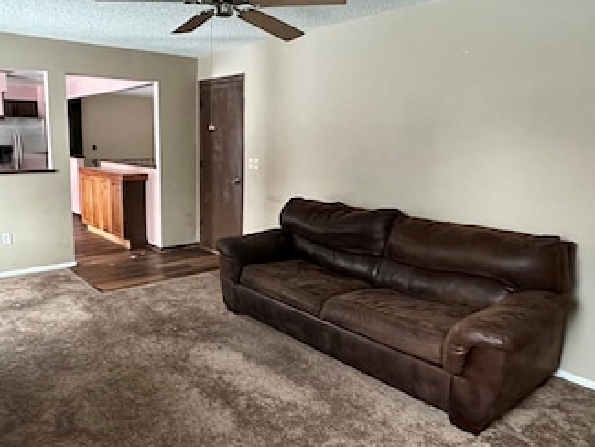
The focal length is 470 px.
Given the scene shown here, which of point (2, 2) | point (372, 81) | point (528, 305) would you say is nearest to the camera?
point (528, 305)

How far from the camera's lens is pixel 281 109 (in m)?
4.81

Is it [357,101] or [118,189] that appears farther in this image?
[118,189]

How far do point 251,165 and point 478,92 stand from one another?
2557 millimetres

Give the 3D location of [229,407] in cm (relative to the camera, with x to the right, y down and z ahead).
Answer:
(-38, 99, 252)

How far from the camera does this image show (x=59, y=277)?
455cm

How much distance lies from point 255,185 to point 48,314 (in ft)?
8.22

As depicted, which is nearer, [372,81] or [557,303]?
[557,303]

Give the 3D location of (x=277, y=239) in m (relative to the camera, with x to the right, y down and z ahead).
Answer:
(-0.20, 0.13, 4.06)

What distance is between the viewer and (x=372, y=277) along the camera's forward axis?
359 cm

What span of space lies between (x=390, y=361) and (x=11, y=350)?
245 centimetres

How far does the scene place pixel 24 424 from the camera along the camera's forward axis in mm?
2252

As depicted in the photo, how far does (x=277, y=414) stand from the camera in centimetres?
249

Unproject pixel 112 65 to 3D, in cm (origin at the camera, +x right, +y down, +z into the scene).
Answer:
(-204, -173, 489)

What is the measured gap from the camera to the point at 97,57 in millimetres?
4766

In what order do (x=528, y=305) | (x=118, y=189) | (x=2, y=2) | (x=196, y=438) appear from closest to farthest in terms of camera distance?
1. (x=196, y=438)
2. (x=528, y=305)
3. (x=2, y=2)
4. (x=118, y=189)

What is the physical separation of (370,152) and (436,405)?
217 cm

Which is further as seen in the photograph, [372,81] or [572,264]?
[372,81]

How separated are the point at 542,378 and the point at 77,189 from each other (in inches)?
267

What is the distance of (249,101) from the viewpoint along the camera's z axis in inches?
202

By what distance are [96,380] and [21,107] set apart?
6.03 meters

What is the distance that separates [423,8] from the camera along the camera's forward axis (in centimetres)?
362

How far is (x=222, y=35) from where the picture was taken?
450cm
